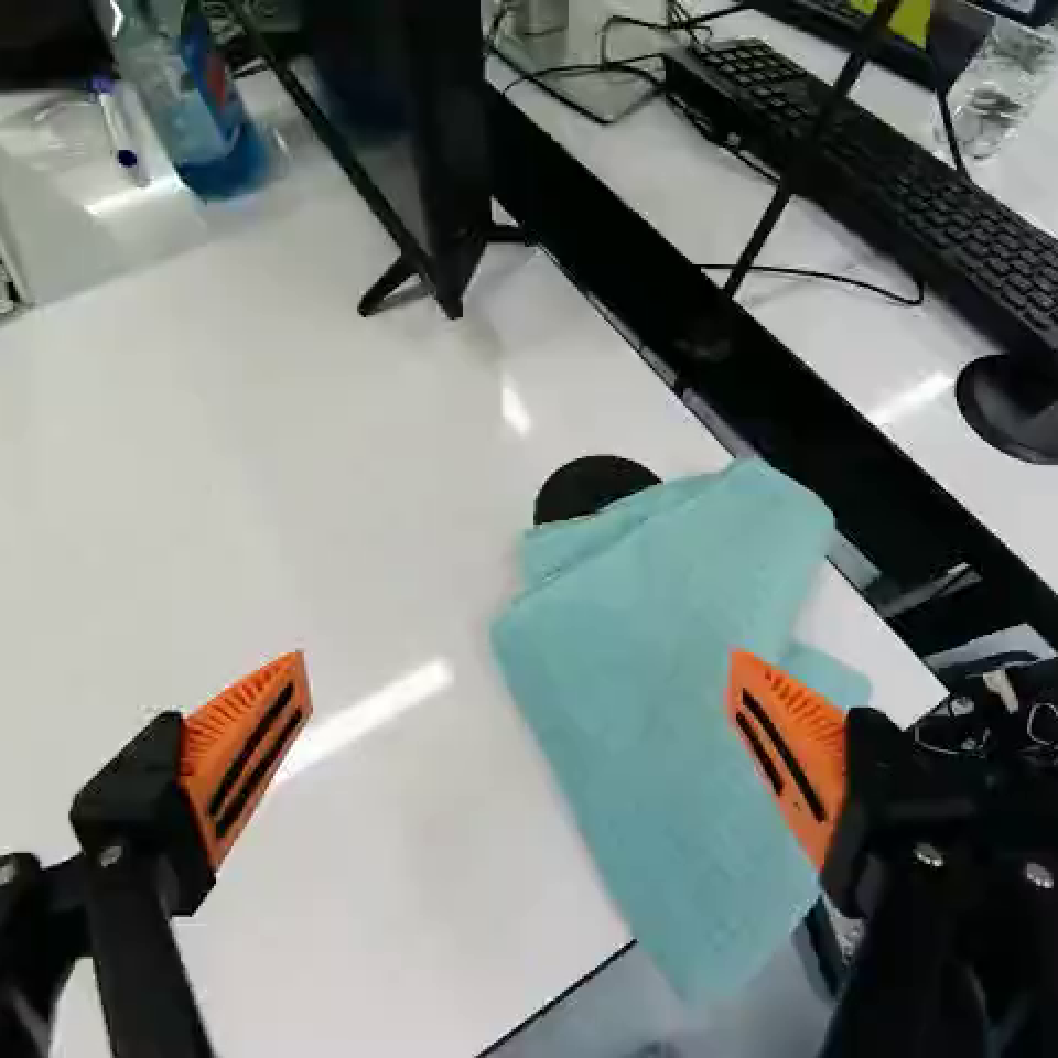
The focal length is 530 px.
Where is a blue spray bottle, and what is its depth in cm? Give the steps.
Location: (195, 102)
Edges: (145, 111), (230, 73)
Size in pixels = sqrt((230 - 145)^2 + (111 - 73)^2) = 93 px
Actual size: about 7.5 cm
Distance from the camera = focal length * actual size / size in pixels = 530 * 7.5 / 93 = 42.7 cm
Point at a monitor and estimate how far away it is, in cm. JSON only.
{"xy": [402, 133], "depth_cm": 26.3}
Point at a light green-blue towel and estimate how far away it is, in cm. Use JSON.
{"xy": [653, 704], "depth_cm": 26.8}
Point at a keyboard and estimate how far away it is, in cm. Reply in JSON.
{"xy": [889, 188], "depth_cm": 40.0}
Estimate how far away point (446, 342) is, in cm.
38.9
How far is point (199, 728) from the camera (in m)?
0.13
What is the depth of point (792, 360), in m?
0.37
